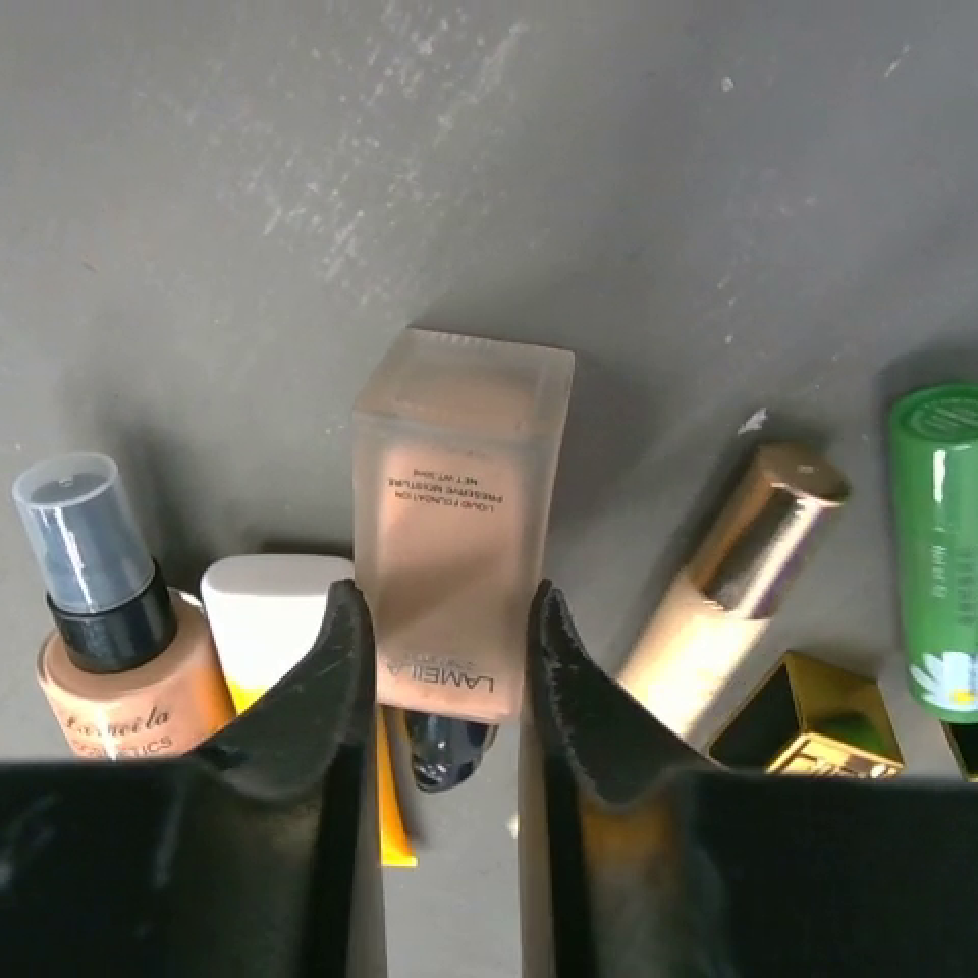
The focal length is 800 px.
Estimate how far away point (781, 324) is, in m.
0.135
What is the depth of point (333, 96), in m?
0.124
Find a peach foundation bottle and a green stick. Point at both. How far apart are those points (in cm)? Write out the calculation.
Peach foundation bottle: pixel (455, 477), depth ~ 12.2 cm
Green stick: pixel (952, 549), depth ~ 13.6 cm
Gap across the image ~ 8.6 cm
Depth gap = 13.6 - 12.2 = 1.4 cm
Distance = sqrt(gap across the image**2 + depth gap**2) = sqrt(8.6**2 + 1.4**2) = 8.7 cm
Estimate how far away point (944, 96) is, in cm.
11.2
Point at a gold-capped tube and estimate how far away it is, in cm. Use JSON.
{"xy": [738, 573], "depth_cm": 14.5}
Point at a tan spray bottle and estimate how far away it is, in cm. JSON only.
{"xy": [111, 636], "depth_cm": 16.3}
